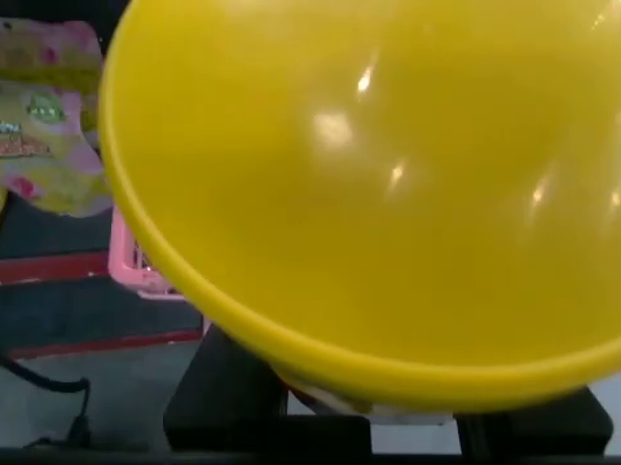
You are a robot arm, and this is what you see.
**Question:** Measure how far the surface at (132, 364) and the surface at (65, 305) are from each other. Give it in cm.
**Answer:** 21.3

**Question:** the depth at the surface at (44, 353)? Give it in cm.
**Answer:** 93.2

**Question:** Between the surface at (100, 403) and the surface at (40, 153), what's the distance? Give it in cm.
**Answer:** 73.0

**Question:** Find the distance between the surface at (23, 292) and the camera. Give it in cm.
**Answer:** 95.3

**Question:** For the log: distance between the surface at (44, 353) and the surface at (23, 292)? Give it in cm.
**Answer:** 14.2

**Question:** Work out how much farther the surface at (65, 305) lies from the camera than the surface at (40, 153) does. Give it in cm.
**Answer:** 44.3

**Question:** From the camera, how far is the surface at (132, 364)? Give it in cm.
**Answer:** 103.7

